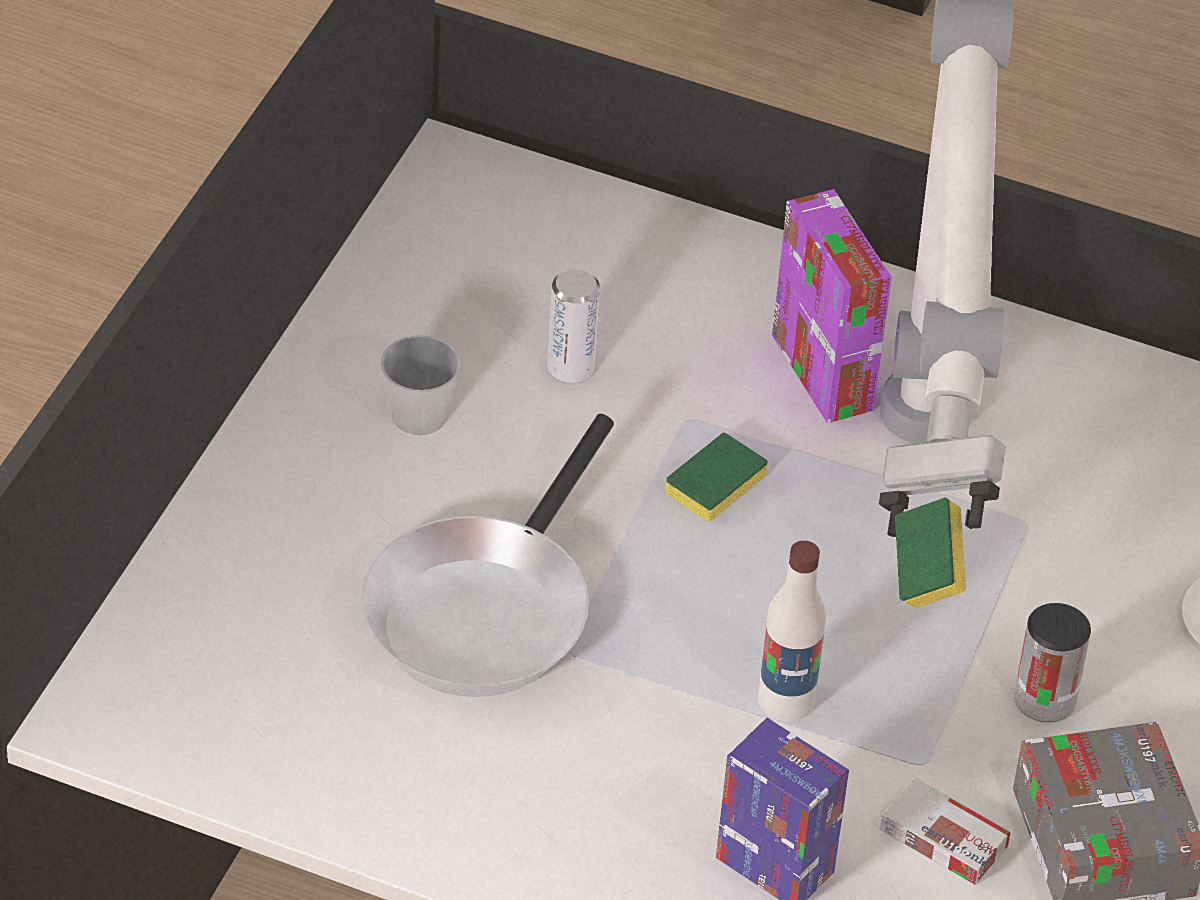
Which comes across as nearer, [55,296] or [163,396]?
[163,396]

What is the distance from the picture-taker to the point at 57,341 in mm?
5844

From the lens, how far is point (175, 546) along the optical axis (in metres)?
4.536

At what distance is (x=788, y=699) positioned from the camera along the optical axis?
438.2cm

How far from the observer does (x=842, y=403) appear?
469.7 cm

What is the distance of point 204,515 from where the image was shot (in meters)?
4.569

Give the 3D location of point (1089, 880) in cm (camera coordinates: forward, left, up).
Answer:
(421.5, -48.9, -43.0)

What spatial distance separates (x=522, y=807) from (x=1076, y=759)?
0.566m

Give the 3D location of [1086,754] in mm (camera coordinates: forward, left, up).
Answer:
(4295, -495, -310)

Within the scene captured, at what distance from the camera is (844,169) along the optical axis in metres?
4.874

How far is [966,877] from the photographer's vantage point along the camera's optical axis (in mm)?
4273

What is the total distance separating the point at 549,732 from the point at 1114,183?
2.082 m

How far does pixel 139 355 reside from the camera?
4343 millimetres

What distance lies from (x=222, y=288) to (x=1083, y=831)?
42.85 inches

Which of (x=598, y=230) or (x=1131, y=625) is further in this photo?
(x=598, y=230)

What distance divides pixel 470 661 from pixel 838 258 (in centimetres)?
60.5

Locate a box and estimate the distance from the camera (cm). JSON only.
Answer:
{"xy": [781, 812], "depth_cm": 415.5}

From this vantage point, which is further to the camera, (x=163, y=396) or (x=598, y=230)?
(x=598, y=230)
